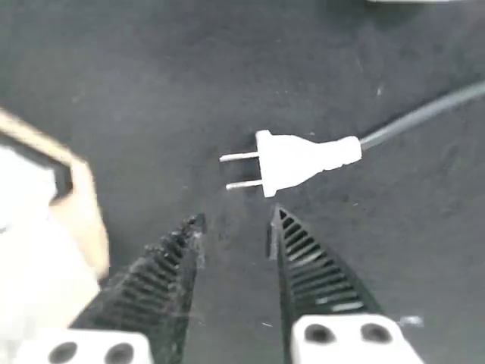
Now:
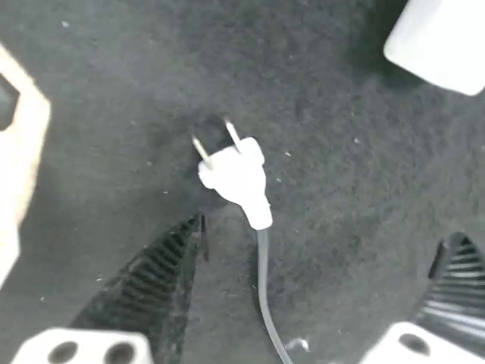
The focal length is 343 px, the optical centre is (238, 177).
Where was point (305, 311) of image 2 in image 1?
[400, 283]
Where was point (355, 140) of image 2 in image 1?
[378, 92]
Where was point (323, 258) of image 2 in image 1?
[395, 223]
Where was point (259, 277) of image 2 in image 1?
hidden
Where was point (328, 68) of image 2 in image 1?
[315, 35]
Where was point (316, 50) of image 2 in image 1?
[294, 23]
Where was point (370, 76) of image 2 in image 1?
[363, 24]
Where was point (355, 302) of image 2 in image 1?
[455, 261]
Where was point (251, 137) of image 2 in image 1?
[266, 130]
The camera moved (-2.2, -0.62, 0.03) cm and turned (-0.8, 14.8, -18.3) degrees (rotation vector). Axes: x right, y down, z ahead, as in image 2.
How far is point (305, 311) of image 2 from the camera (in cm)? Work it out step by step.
In image 1: (400, 283)
Lens distortion: small
Corrected for the turn = (400, 283) rotated by (0.8, -14.8, 18.3) degrees = (266, 299)
Shift in x = 266 - 305 = -39 px
Pixels from centre = 266 - 238 = 28 px
Depth = (focal length × move right - pixels from centre × move ahead) / shift = (343 × (-2.2) - 28 × 0.03) / (-39) = (-754.6 - 0.84) / (-39) = -755.44 / (-39) = 19.4 cm
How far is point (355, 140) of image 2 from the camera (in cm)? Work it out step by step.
In image 1: (378, 92)
Lens distortion: small
Corrected for the turn = (378, 92) rotated by (0.8, -14.8, 18.3) degrees = (303, 125)
Shift in x = 303 - 355 = -52 px
Pixels from centre = 303 - 238 = 65 px
Depth = (focal length × move right - pixels from centre × move ahead) / shift = (343 × (-2.2) - 65 × 0.03) / (-52) = (-754.6 - 1.95) / (-52) = -756.55 / (-52) = 14.5 cm
